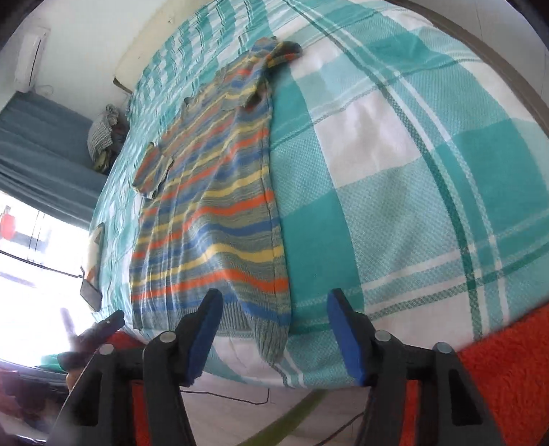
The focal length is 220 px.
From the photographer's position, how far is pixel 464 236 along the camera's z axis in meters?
0.10

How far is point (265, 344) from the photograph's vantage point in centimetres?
17.8

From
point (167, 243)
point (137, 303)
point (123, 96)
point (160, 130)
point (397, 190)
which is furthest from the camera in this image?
point (123, 96)

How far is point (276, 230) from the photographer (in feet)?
0.65

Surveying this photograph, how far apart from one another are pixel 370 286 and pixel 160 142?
62.8 cm

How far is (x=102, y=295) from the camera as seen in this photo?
1.983 ft

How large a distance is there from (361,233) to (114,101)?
282.0 centimetres

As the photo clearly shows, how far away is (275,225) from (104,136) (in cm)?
260.1

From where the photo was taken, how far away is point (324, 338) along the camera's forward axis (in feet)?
0.51

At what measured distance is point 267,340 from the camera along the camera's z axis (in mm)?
178

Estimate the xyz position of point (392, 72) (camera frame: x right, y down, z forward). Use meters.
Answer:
(0.117, -0.154, 0.161)

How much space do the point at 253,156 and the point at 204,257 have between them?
13.0 centimetres

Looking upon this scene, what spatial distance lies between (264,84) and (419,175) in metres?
0.25

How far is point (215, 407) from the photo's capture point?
0.77 meters

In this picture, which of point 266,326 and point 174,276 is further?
point 174,276

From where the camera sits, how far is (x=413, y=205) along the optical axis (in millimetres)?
131

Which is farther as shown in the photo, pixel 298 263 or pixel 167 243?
pixel 167 243

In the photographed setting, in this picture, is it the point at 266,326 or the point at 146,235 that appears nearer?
the point at 266,326

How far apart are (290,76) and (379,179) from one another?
21.2 cm

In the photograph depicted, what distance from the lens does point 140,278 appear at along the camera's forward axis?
14.23 inches

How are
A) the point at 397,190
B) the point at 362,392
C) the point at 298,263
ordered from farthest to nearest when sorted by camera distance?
1. the point at 362,392
2. the point at 298,263
3. the point at 397,190

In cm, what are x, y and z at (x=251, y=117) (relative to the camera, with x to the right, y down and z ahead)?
(-3.0, -14.2, 27.2)

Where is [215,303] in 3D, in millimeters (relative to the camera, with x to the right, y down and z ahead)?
(-30, 40, 105)
